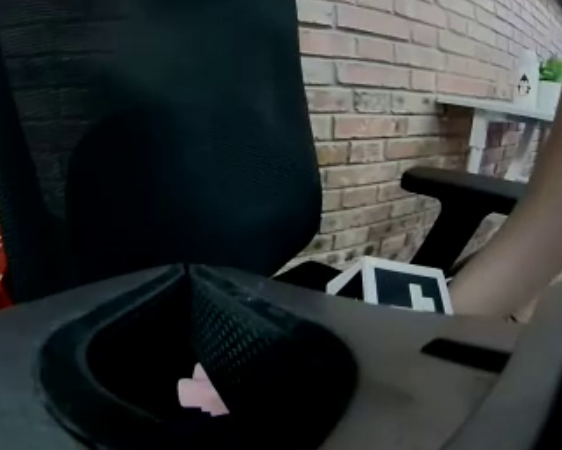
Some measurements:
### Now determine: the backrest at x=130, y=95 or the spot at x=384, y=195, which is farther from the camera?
The spot at x=384, y=195.

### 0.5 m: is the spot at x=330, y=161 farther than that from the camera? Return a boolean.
True

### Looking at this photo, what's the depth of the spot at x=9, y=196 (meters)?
0.146 m.

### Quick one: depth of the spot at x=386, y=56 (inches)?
22.8 in.

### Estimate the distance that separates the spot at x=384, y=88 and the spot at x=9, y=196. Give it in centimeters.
74.8 cm.

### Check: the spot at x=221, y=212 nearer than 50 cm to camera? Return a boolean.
True

